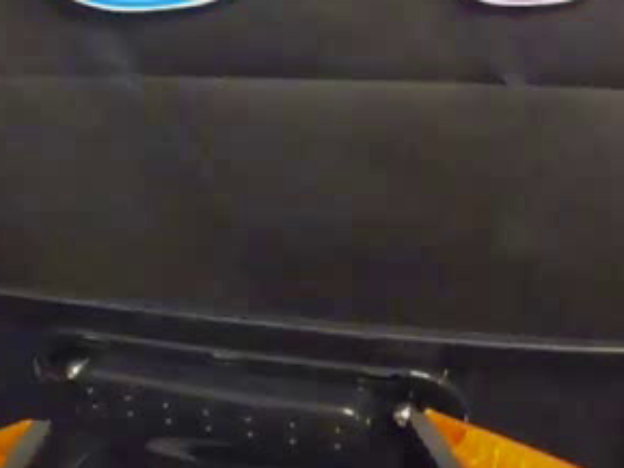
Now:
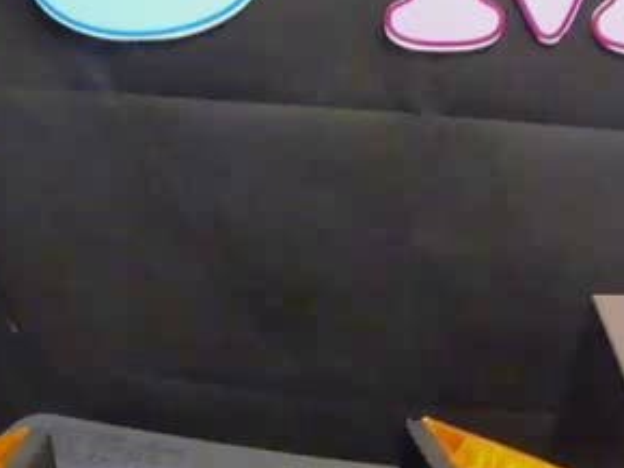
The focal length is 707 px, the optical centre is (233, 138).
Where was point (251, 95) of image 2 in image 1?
[299, 70]
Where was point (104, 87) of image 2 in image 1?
[124, 69]
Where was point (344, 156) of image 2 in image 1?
[418, 140]
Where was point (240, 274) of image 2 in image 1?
[299, 286]
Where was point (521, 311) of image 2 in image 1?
out of view
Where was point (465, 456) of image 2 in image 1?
on the gripper
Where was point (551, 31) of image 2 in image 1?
out of view
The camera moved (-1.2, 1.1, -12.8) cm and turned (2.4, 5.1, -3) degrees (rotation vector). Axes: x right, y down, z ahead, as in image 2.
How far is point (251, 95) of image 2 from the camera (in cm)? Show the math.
Same point in image 1: (299, 70)
Lens distortion: too large to triangulate
Depth by eye ~ 69.7 cm
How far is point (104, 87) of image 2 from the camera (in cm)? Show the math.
Same point in image 1: (124, 69)
Lens distortion: too large to triangulate
Depth by eye ~ 73.1 cm
